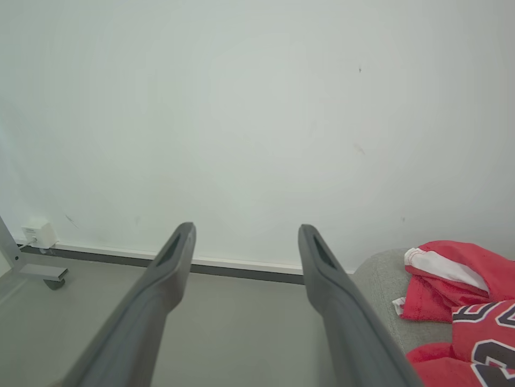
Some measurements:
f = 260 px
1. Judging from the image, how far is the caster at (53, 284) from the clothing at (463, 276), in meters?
About 1.07 m
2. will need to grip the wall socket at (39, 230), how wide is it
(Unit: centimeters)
About 10 cm
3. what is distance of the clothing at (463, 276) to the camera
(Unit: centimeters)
About 30 cm
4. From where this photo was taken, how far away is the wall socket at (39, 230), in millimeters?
About 897 mm
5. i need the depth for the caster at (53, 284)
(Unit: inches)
About 33 in
